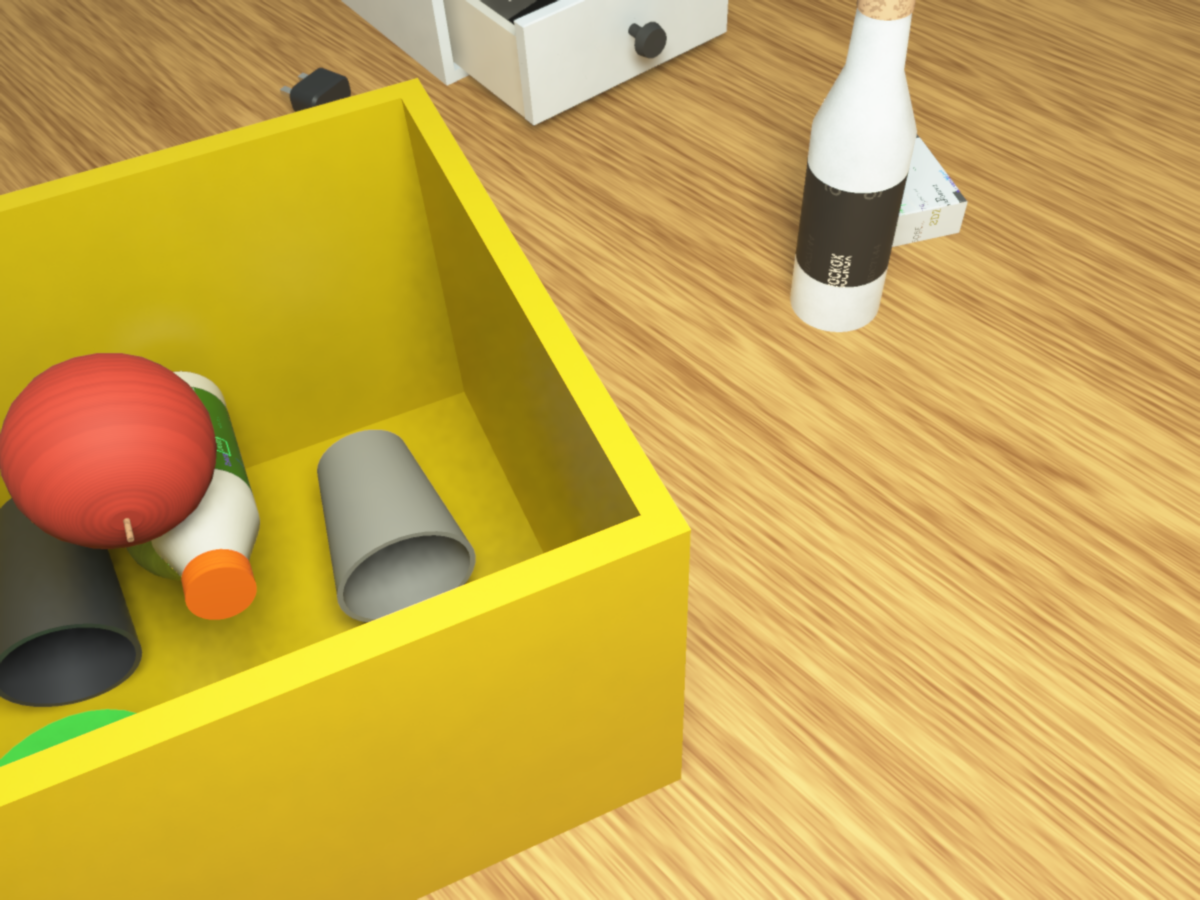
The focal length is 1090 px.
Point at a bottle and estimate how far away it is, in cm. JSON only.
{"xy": [856, 175], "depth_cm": 62.4}
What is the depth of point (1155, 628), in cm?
57.7
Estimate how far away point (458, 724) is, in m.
0.398
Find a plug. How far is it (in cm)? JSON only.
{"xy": [317, 89], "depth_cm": 88.2}
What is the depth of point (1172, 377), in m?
0.685
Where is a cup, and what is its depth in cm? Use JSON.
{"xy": [55, 601], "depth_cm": 53.6}
